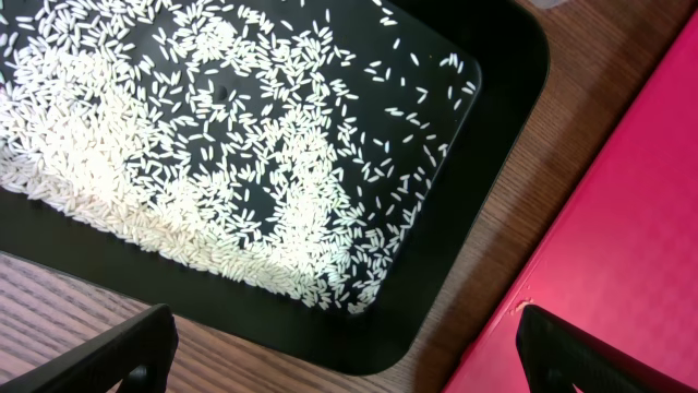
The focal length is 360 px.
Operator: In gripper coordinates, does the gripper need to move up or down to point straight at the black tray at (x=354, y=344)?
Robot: down
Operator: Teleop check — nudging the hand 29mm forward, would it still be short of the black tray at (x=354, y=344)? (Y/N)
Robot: Y
